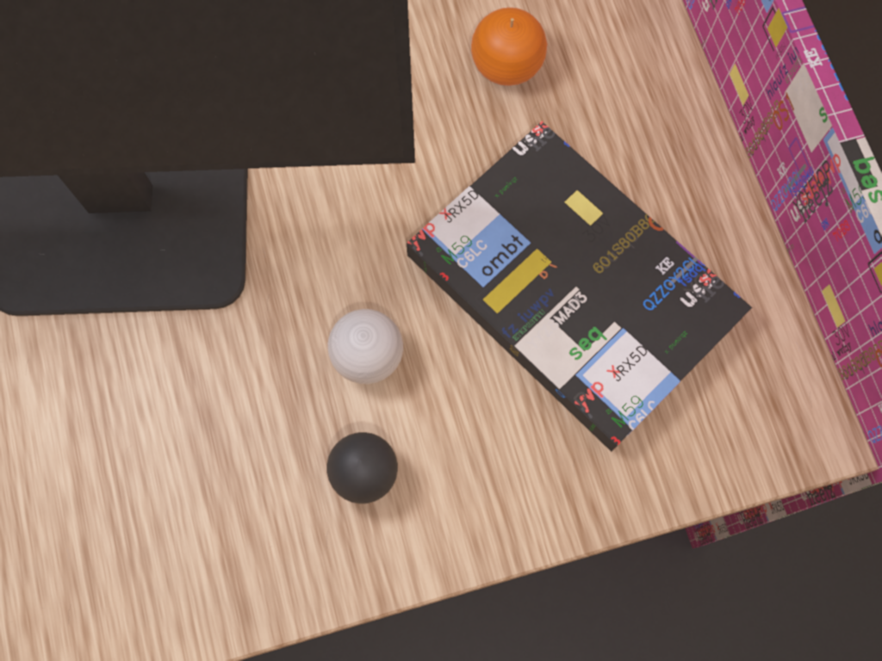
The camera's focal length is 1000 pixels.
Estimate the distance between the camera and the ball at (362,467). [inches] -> 30.2 in
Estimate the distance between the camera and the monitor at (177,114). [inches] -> 27.7 in
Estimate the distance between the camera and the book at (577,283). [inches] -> 33.1 in
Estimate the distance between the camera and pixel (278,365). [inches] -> 33.4 in
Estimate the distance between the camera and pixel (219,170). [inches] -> 35.1 in
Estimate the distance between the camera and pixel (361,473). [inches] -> 30.2 in
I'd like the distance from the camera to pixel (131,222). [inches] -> 34.5 in
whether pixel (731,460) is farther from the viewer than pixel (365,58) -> Yes
